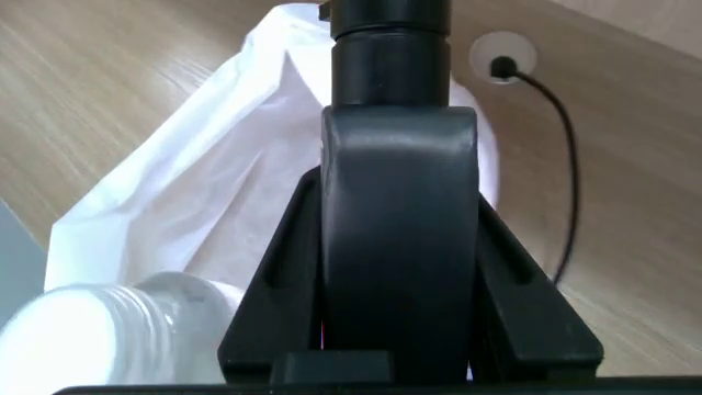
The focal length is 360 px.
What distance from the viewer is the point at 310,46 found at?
0.23 m

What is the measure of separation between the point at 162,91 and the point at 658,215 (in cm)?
46.7

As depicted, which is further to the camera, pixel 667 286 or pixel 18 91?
pixel 18 91

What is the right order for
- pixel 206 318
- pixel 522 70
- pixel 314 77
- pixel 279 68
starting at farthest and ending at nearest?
1. pixel 522 70
2. pixel 279 68
3. pixel 314 77
4. pixel 206 318

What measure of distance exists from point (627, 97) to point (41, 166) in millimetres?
564

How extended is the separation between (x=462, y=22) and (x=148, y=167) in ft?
1.09

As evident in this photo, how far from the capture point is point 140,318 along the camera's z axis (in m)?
0.11

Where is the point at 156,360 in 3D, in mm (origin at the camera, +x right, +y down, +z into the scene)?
(-59, 50, 109)

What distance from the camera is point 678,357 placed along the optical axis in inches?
9.32

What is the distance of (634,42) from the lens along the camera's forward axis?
33.2 centimetres

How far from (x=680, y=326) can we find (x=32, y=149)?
1.930 ft

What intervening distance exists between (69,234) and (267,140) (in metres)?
0.15

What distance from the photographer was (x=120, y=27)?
42.6 centimetres

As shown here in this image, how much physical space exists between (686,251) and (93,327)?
35.7cm

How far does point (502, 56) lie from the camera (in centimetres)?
35.2

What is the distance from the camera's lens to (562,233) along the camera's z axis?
27.3cm

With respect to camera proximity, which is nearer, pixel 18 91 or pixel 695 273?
pixel 695 273

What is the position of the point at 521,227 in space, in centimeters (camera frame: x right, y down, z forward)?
(13.4, 2.5, 27.8)

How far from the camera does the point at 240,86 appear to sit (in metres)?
0.30

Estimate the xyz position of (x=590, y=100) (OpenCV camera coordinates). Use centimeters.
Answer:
(21.6, -8.5, 31.8)

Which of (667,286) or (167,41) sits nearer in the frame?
(667,286)

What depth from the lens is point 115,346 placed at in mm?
99

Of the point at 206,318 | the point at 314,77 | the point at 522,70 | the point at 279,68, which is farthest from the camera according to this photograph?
the point at 522,70
